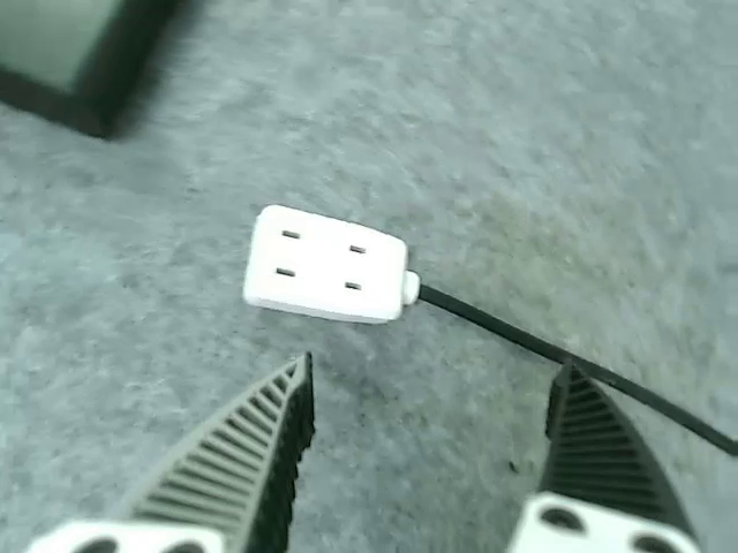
Input: Width of the outlet at 316,265 please. Report lengths in cm.
Output: Best guess: 3.1cm.
Input: What's the depth of the outlet at 316,265 in this frame (cm)?
Output: About 16.2cm.
Input: Longest visible extent of the outlet at 316,265 (cm)?
Output: Around 5.9cm long.
